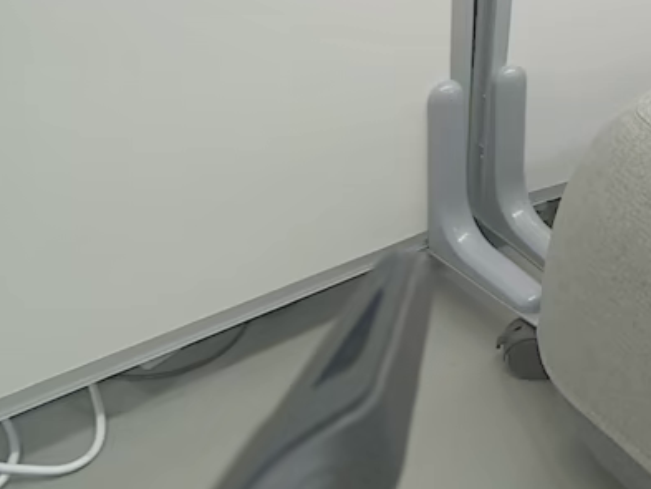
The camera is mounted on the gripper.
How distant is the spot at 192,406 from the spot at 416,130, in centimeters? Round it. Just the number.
32
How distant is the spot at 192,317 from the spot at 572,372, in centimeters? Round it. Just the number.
34
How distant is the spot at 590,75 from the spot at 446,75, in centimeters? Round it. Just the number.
20
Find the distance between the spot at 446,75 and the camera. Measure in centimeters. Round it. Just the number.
77
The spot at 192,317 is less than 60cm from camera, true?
Nope
